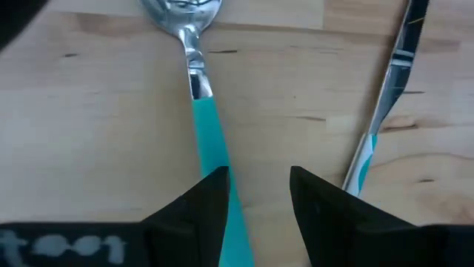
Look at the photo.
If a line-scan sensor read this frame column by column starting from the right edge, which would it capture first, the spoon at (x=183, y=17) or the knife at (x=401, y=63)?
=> the knife
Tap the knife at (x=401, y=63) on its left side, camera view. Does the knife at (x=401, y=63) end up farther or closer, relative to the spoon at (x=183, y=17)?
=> farther
